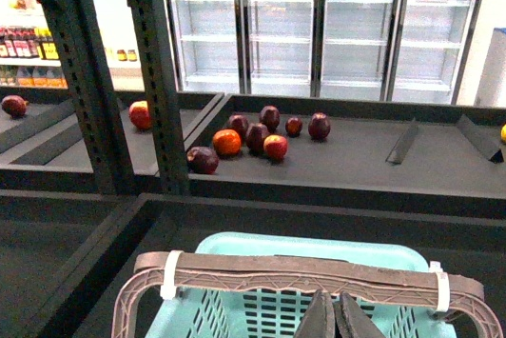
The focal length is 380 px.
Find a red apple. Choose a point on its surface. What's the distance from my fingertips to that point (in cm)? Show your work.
Where the fingertips would meet: at (329, 301), depth: about 10.2 cm
Red apple: at (276, 145), depth: about 115.3 cm
Forward = object depth - fingertip depth = 115.3 - 10.2 = 105.1 cm
Right of the fingertips: about -7.0 cm
Down from the fingertips: about -25.3 cm
Distance = sqrt(forward^2 + right^2 + down^2) = sqrt(105.1^2 + (-7.0)^2 + (-25.3)^2) = 108.3 cm
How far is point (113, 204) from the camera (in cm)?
83.7
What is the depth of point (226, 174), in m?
1.09
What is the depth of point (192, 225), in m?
0.84
